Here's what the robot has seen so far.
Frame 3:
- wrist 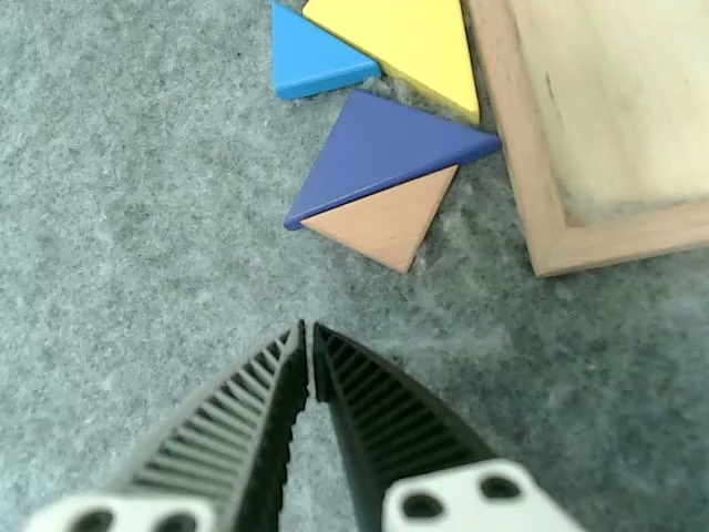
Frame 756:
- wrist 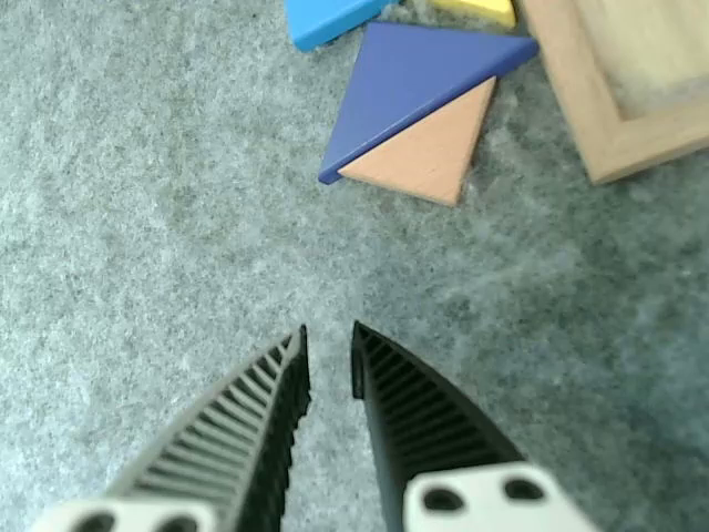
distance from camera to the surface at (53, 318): 0.21 meters
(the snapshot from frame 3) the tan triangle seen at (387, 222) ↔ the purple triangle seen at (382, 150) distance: 0.02 meters
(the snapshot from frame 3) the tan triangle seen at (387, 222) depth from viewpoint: 0.14 meters
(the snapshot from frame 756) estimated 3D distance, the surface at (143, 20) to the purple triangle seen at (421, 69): 0.12 meters
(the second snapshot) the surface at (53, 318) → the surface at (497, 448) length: 0.19 meters
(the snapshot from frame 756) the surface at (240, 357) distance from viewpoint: 0.16 meters
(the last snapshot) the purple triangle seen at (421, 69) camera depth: 0.13 meters
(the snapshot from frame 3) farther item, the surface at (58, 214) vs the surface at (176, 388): the surface at (58, 214)
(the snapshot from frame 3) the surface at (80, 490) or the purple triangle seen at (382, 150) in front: the purple triangle seen at (382, 150)
